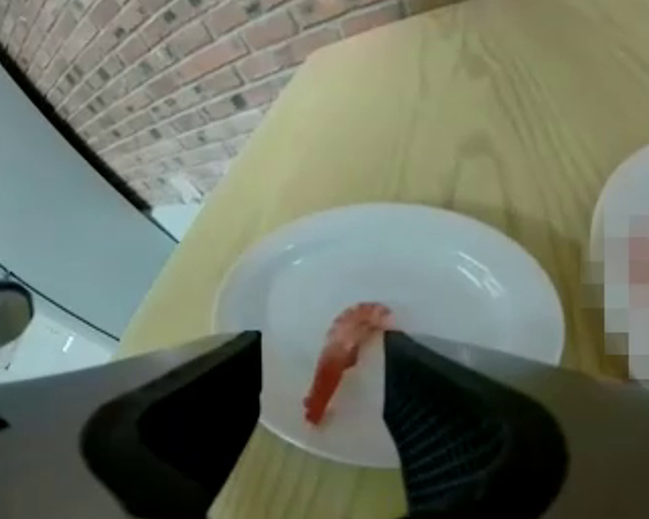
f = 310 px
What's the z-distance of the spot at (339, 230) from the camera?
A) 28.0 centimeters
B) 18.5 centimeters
B
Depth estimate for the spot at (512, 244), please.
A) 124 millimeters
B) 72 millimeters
A
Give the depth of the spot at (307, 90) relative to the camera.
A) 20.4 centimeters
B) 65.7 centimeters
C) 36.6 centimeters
C
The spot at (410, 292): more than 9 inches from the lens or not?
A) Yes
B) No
B
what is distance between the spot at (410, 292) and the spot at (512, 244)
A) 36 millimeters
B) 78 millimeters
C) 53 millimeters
C
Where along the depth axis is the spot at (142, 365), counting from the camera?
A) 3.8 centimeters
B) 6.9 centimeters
B
